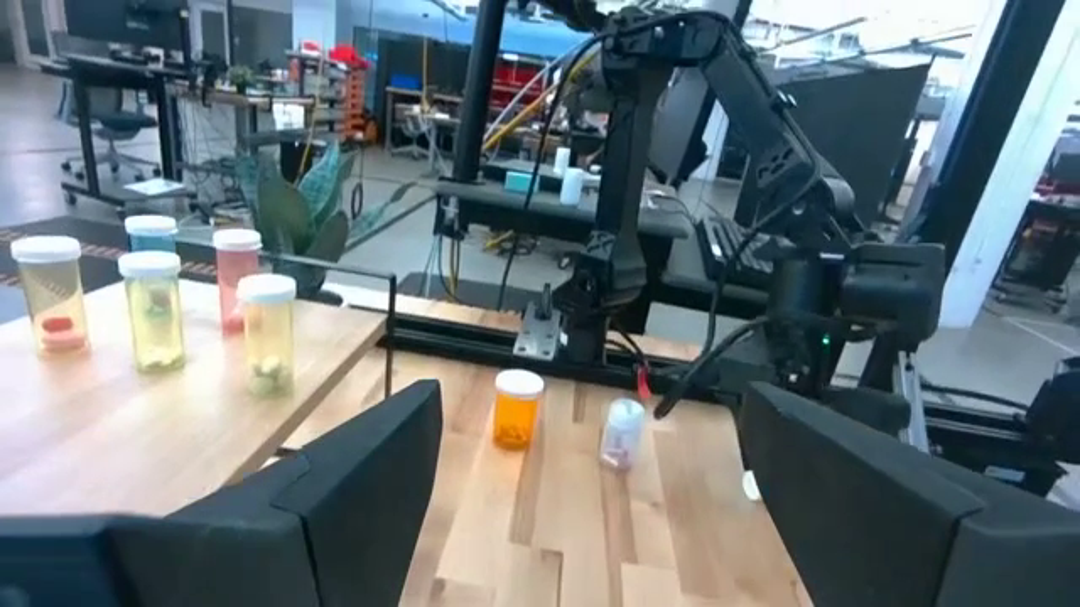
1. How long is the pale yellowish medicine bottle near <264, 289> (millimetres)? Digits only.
65
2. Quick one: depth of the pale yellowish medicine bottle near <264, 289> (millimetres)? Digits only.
272
